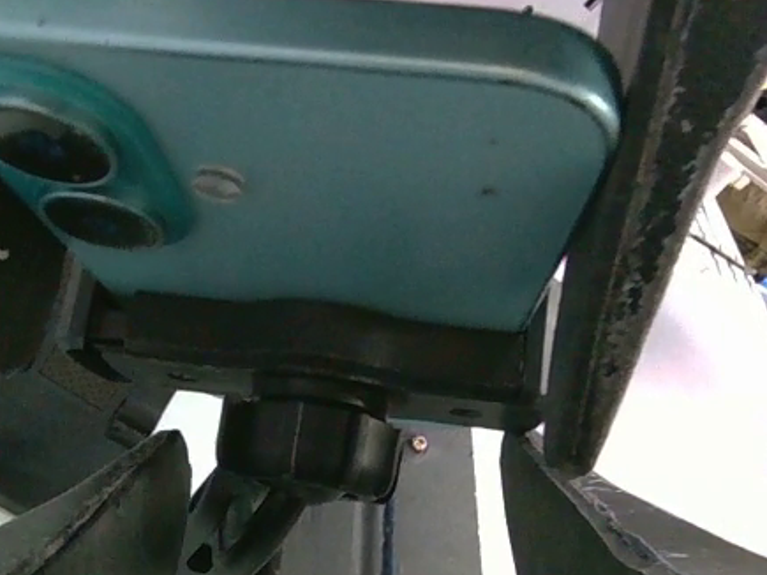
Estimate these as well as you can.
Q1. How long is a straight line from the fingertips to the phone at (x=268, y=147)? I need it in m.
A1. Roughly 0.082 m

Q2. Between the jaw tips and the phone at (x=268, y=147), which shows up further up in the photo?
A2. The phone at (x=268, y=147)

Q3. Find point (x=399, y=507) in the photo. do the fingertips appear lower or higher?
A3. Higher

